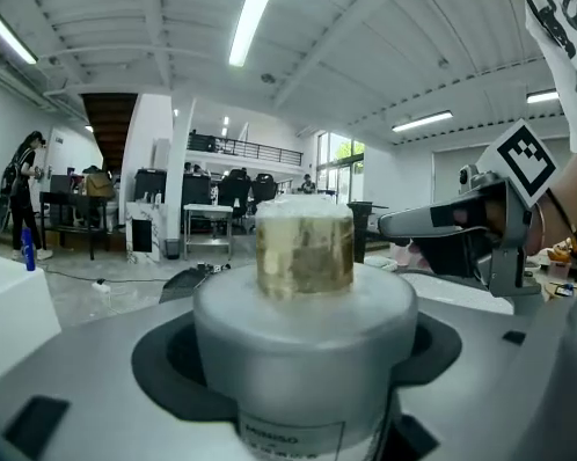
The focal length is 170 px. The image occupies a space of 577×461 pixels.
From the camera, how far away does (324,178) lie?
267.45 inches

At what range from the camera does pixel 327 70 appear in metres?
1.992

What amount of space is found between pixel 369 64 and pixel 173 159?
3.412 m

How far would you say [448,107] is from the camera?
2.066m

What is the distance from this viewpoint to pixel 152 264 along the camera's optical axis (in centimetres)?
230.2

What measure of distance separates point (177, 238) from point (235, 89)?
9.697ft

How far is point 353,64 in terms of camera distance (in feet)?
5.786

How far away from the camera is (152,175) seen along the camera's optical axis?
101.23 inches

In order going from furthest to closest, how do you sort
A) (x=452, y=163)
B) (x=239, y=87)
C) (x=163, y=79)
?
(x=452, y=163) > (x=239, y=87) > (x=163, y=79)

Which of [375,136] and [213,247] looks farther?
[375,136]

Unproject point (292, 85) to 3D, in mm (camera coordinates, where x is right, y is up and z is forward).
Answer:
(26, 2322, 2246)

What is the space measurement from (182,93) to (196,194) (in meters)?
1.858

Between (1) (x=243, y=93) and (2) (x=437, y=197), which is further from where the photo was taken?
(2) (x=437, y=197)

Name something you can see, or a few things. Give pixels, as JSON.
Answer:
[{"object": "bottle", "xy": [302, 316]}]

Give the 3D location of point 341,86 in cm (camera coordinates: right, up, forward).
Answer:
(89.2, 249.7, 234.9)

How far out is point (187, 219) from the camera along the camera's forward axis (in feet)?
9.226

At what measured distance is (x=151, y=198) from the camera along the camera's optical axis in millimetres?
2394

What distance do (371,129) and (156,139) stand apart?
213.40 inches
